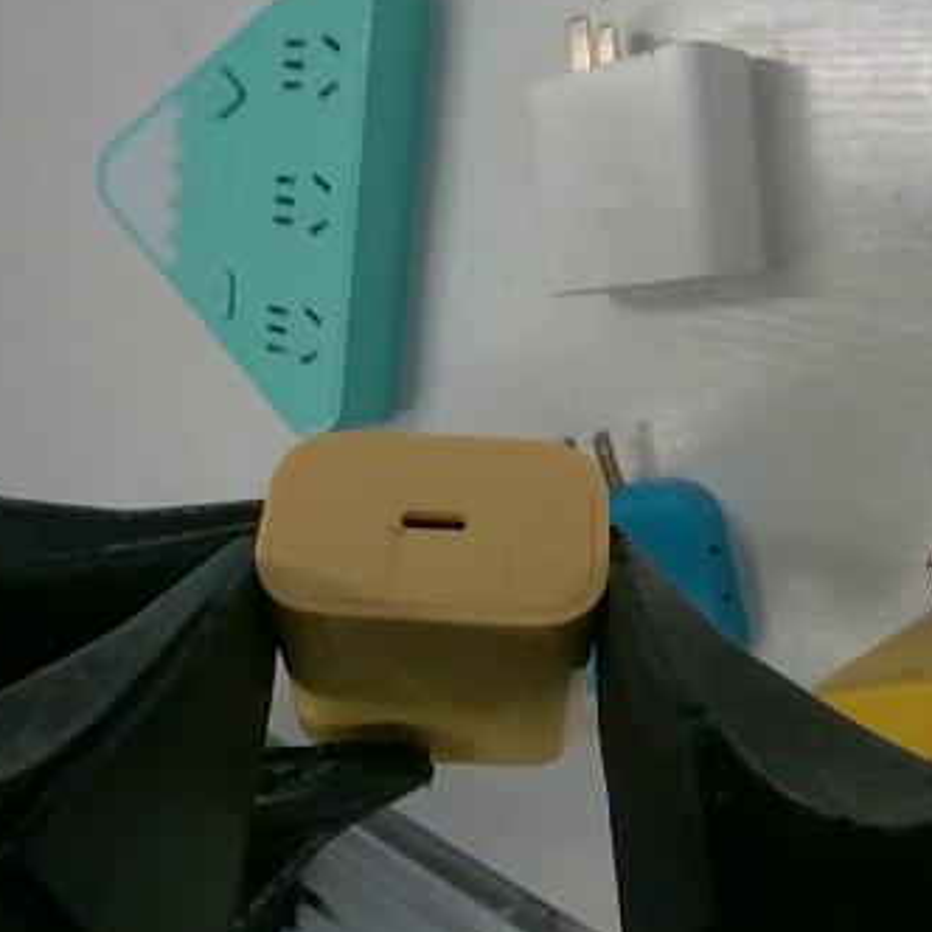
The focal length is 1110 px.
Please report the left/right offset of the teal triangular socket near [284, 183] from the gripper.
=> Roughly 5.7cm left for the teal triangular socket near [284, 183].
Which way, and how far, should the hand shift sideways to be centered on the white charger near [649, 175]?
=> Around 4.7cm right.
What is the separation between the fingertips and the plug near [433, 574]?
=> I estimate 1.9cm.
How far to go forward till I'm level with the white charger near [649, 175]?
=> Something like 13.6cm.
